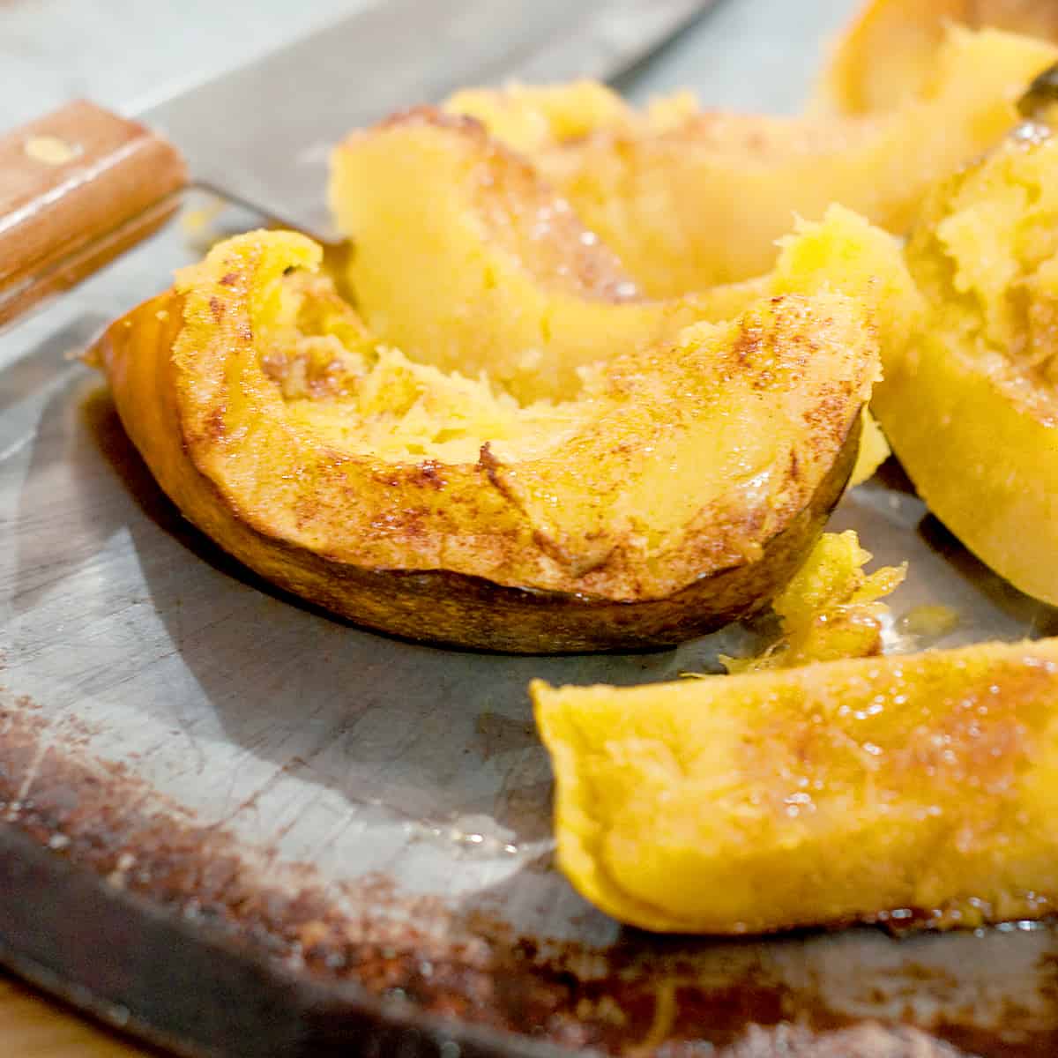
[request] Is point column 726, row 698 more than 40 cm from where the picture was taken? Format: JSON
[reply] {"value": false}
[request] At what distance from the camera does the roasted acorn squash wedge at pixel column 492, row 465 appear, in centimeters? Format: JSON
[reply] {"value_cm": 24.4}
[request] What's the depth to point column 916, row 355, in centimeters? Format: JSON
[reply] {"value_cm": 28.5}
[request] In terms of depth, which comes first from the camera: point column 98, row 709 or point column 26, row 328? Format: JSON
[reply] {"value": "point column 98, row 709"}
[request] Find the distance between point column 26, row 328 and the roasted acorn squash wedge at pixel column 492, row 465. [centimeters] Format: JSON
[reply] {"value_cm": 11.4}
[request] Estimate, in the real 3D scene, the distance from point column 98, row 709 to point column 726, row 698. [centimeters] Format: JSON
[reply] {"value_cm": 9.4}
